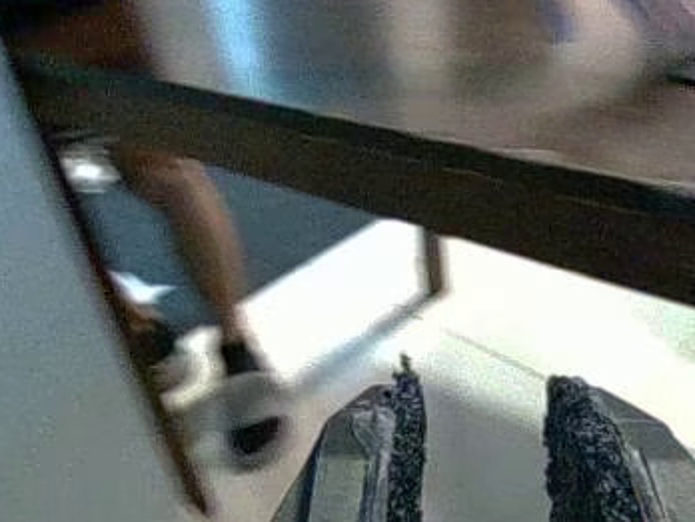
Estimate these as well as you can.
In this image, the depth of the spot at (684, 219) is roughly 353 millimeters.
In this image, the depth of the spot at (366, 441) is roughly 90 millimeters.
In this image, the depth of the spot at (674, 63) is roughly 460 millimeters.
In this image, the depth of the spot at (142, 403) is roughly 979 millimeters.
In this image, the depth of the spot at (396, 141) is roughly 455 millimeters.
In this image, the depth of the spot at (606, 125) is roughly 415 millimeters.
